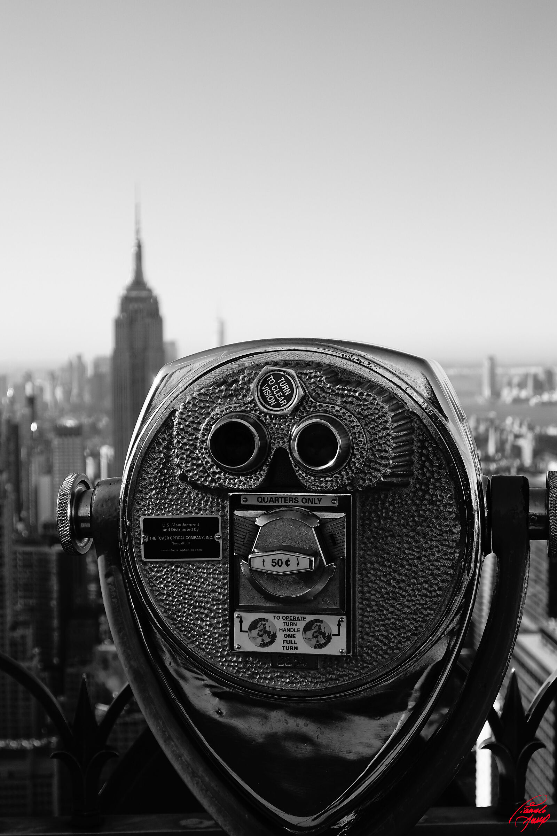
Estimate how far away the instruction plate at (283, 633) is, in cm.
96.5
